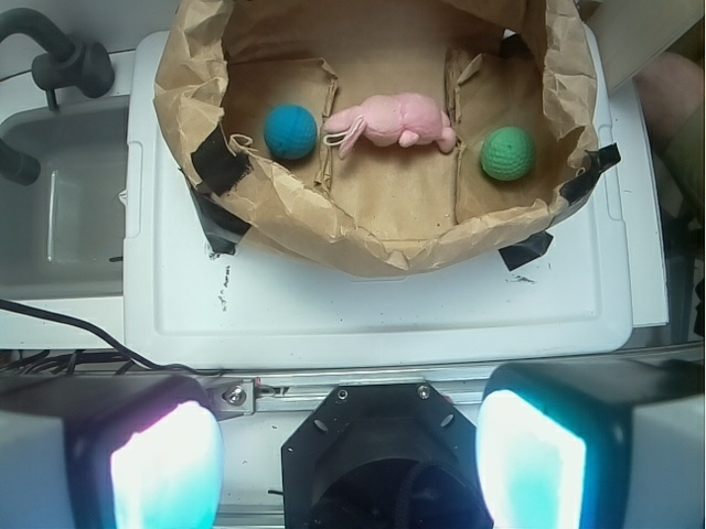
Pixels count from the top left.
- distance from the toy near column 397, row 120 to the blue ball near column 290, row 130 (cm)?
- ~8 centimetres
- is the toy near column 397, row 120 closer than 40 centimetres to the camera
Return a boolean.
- True
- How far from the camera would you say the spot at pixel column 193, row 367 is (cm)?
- Estimated at 29 centimetres.
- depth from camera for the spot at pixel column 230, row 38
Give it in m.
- About 0.28 metres.
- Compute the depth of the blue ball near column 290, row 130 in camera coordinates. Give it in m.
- About 0.27 metres from the camera.
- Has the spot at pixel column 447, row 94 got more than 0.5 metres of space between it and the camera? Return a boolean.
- False
